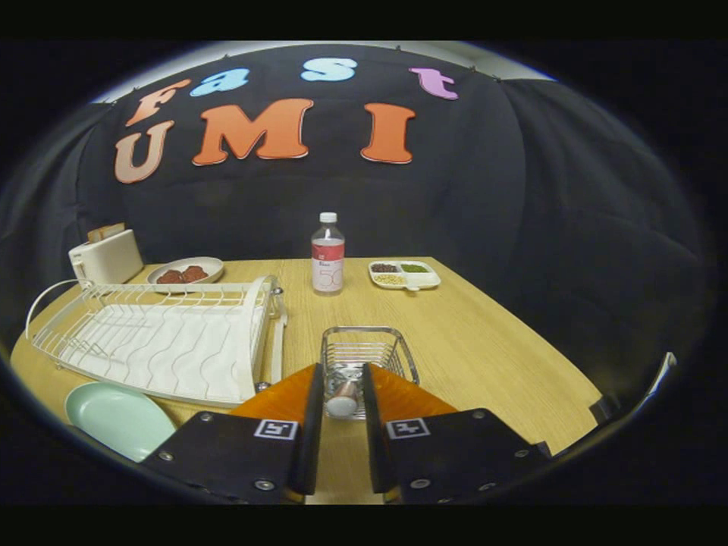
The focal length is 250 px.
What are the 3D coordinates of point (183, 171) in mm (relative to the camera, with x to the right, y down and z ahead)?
(-521, -361, 532)

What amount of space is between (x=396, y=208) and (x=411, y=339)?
478 millimetres

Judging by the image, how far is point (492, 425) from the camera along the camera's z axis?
65 mm

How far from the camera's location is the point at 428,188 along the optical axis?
0.697 m

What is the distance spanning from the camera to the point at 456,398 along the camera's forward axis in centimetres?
25.6

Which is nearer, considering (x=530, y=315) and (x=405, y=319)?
(x=405, y=319)

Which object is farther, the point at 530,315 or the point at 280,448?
the point at 530,315

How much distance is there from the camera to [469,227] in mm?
771

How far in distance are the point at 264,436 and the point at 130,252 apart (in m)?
0.721

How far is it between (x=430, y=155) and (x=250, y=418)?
78.4 centimetres

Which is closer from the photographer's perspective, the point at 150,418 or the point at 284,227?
the point at 150,418

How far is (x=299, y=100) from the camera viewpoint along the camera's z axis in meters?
0.507

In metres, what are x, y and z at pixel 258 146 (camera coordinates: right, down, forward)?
(-0.274, -0.405, 0.556)

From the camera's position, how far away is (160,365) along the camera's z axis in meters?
0.243

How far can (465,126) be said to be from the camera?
612mm

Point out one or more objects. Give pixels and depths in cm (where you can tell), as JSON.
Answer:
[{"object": "plate", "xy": [117, 419]}, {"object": "tabletop", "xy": [487, 349], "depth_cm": 35.1}, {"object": "spoon", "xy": [342, 400]}, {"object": "wire basket", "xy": [369, 357]}, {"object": "empty dish rack", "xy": [161, 341], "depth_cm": 28.8}, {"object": "bottle", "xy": [327, 262], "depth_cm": 44.3}]

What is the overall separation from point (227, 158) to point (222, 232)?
0.260 meters

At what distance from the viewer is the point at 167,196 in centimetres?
55.6
